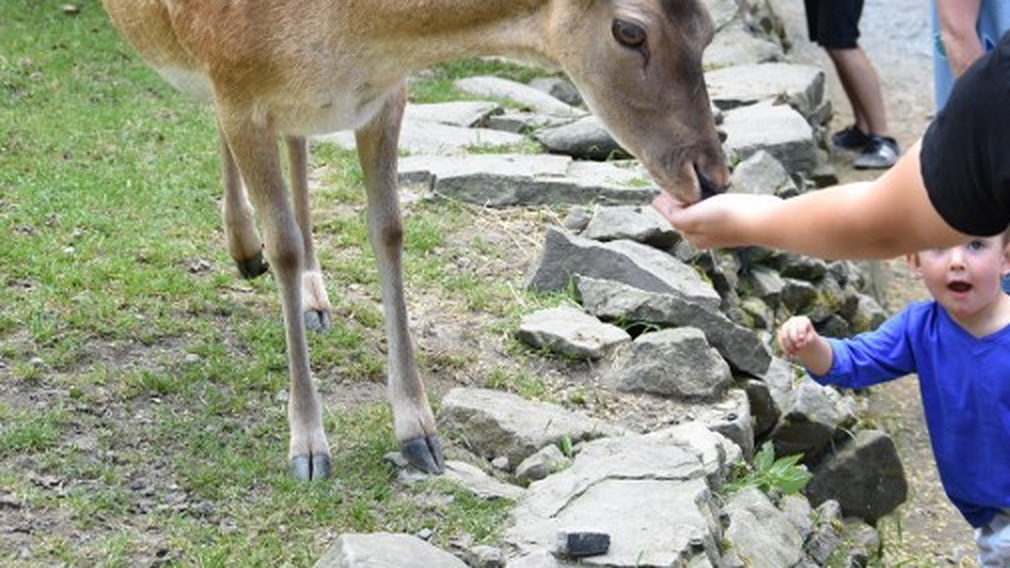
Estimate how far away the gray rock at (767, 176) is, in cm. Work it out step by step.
Edge pixels: (730, 188), (796, 187)
True span ~ 27.3 cm
Apparent span = sqrt((796 - 730)**2 + (188 - 187)**2) = 66 px
Focal length ~ 1730 px
Depth = focal length * true span / apparent span = 1730 * 27.3 / 66 = 715.6 cm
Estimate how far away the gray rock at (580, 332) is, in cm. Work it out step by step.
Edge pixels: (520, 317), (616, 349)
True span ~ 31.1 cm
Apparent span = sqrt((616 - 520)**2 + (349 - 317)**2) = 101 px
Depth = focal length * true span / apparent span = 1730 * 31.1 / 101 = 532.7 cm
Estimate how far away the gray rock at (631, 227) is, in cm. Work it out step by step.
Edge pixels: (583, 228), (681, 240)
True span ~ 35.0 cm
Apparent span = sqrt((681 - 583)**2 + (240 - 228)**2) = 99 px
Depth = focal length * true span / apparent span = 1730 * 35.0 / 99 = 611.6 cm
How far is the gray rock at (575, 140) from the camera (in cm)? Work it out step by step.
Edge pixels: (535, 138), (614, 138)
True span ~ 33.3 cm
Apparent span = 614 - 535 = 79 px
Depth = focal length * true span / apparent span = 1730 * 33.3 / 79 = 729.2 cm
